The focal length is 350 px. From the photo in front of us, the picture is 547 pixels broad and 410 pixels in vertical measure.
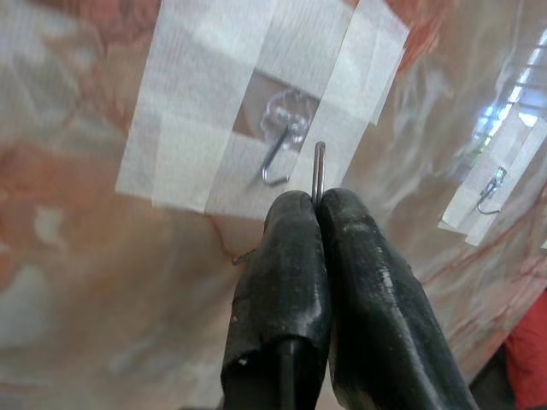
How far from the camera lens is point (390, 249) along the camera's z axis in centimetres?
6.8

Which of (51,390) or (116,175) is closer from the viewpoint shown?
(116,175)

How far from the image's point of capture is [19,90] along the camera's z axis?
0.09 meters

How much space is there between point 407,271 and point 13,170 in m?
0.11

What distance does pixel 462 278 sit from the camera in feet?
1.17

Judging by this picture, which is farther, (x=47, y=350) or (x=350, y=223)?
(x=47, y=350)

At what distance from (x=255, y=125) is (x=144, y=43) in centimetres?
4.8

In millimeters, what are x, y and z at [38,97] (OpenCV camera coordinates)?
(-64, -28, 93)

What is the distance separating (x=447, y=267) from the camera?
0.32 metres

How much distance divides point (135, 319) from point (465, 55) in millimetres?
211

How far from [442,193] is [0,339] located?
25.3 cm

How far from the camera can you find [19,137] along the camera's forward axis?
0.10 m

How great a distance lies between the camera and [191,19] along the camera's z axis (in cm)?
10.4

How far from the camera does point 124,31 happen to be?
9.7cm

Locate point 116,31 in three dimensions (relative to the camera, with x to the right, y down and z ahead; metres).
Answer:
(-0.044, -0.047, 0.096)

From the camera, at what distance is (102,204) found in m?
0.12

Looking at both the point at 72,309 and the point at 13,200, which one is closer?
the point at 13,200
